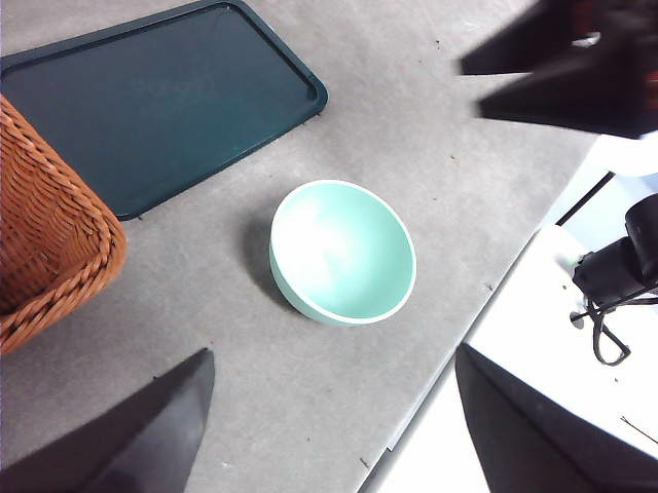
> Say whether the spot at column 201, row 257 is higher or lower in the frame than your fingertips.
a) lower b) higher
b
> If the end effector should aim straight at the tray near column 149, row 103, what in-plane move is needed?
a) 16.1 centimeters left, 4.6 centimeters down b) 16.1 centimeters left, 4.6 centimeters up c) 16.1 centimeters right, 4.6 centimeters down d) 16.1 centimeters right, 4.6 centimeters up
b
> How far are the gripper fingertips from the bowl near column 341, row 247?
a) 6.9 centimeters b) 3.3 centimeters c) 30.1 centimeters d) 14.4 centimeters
c
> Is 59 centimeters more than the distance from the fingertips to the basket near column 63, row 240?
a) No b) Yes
b
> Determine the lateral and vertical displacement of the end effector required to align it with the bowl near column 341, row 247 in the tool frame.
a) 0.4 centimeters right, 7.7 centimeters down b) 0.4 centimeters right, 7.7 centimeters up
a
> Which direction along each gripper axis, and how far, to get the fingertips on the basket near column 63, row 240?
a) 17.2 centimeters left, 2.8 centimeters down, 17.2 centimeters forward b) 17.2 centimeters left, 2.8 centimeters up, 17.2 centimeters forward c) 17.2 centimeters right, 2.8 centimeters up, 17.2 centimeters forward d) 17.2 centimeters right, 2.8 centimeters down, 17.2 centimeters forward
a
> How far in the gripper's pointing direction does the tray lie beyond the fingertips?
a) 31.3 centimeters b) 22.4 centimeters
a
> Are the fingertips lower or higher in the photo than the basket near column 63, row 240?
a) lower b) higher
a
